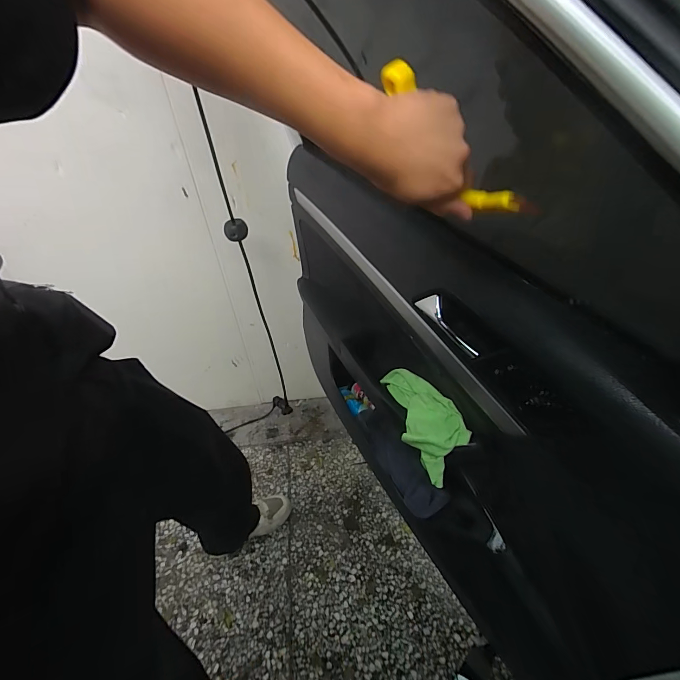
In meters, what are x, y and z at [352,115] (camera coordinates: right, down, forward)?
(0.009, -0.166, 0.264)

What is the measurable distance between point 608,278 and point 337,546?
1026 mm

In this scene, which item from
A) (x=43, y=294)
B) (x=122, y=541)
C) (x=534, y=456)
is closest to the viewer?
(x=534, y=456)

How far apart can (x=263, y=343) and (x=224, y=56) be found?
1.077 m

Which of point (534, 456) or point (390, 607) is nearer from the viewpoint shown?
point (534, 456)

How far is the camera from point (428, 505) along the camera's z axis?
1.994 feet

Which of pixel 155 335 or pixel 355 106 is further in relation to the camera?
pixel 155 335

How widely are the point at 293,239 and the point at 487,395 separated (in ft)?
2.633

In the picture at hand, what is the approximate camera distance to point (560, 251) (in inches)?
14.85

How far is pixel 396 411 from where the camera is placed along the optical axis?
548 mm

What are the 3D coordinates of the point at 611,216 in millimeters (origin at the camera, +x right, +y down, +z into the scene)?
(260, -119, 342)

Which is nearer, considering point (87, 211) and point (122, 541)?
point (122, 541)

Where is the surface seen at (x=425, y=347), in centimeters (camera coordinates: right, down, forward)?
(12.1, 1.1, 50.0)

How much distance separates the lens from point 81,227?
0.961 metres

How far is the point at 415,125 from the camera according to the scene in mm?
271

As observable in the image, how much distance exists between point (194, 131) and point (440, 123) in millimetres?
781

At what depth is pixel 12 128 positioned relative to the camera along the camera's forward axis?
30.73 inches

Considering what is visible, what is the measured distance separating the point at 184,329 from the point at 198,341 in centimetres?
6.5

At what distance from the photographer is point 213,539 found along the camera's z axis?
104.1 cm

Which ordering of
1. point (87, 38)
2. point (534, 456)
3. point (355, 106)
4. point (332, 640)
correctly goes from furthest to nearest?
1. point (332, 640)
2. point (87, 38)
3. point (534, 456)
4. point (355, 106)

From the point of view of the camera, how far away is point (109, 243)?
100.6cm

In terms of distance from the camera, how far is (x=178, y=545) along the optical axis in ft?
3.614

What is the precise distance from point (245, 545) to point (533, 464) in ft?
3.205
